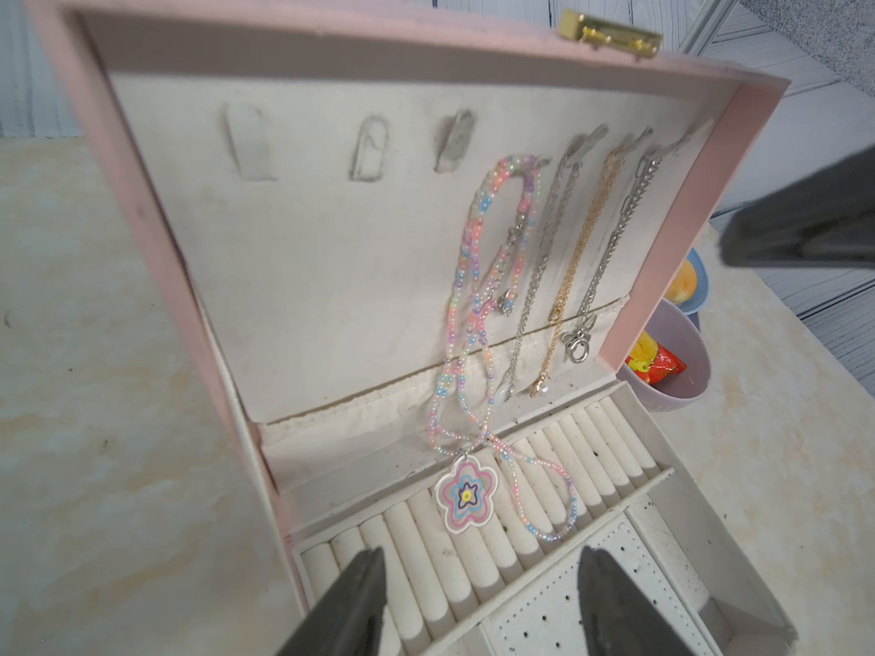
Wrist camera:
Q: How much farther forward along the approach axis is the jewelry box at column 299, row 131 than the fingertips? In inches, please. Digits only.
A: 1.5
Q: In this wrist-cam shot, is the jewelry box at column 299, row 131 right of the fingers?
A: no
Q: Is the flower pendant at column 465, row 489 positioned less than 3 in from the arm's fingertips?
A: no
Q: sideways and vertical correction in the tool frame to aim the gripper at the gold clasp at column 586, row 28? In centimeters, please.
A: right by 3.0, up by 11.4
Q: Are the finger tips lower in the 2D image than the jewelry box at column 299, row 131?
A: yes
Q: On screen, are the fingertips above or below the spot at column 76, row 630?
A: above
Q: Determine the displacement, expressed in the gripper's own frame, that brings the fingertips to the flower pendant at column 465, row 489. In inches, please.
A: left by 0.1, down by 2.5, forward by 3.2
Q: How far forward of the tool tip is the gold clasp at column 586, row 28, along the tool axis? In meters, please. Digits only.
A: 0.058
